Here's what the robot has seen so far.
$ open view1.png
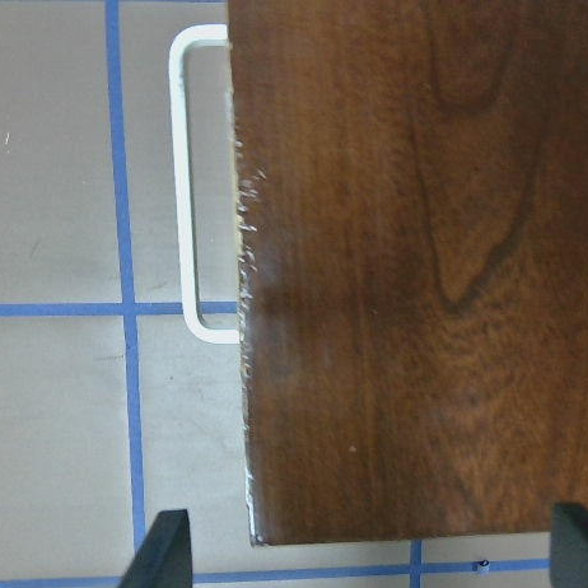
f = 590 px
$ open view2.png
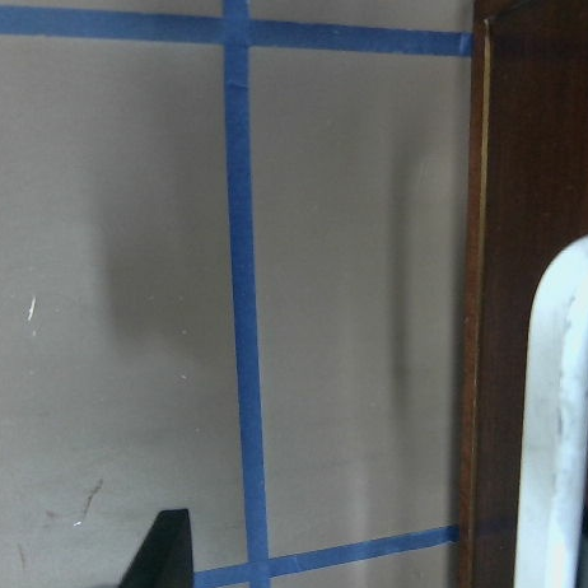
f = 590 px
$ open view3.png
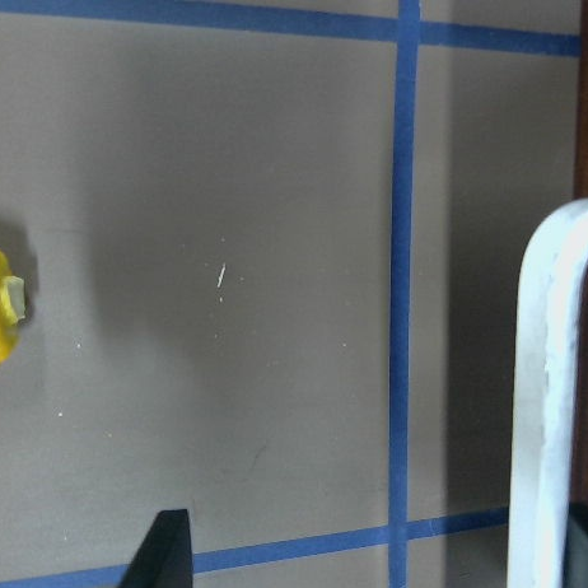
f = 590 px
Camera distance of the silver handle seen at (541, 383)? 12.5 cm
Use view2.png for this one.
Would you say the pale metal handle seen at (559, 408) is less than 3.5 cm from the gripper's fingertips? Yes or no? No
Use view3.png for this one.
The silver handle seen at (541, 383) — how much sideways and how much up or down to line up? 3.5 cm right, 4.5 cm up
